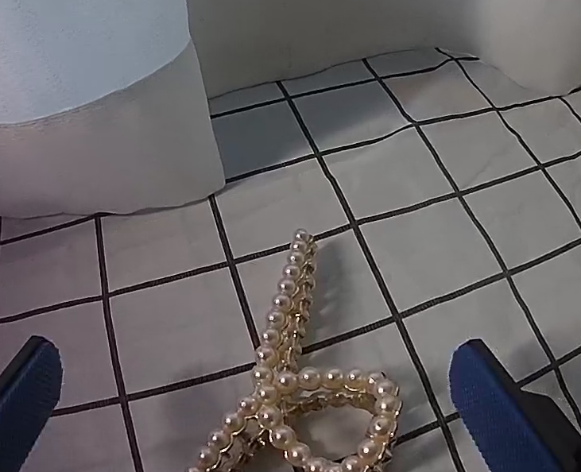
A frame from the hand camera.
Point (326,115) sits twenty-two centimetres from the camera.
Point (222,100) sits twenty-three centimetres from the camera.
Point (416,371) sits fifteen centimetres from the camera.
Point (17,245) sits eighteen centimetres from the camera.
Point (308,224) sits eighteen centimetres from the camera.
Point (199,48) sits twenty-one centimetres from the camera.
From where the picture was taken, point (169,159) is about seventeen centimetres away.
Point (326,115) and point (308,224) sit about six centimetres from each other.
